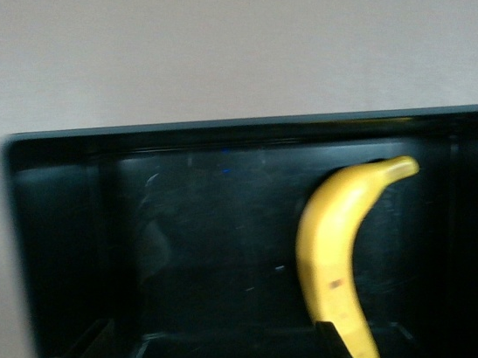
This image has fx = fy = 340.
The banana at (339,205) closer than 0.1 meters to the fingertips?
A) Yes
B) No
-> B)
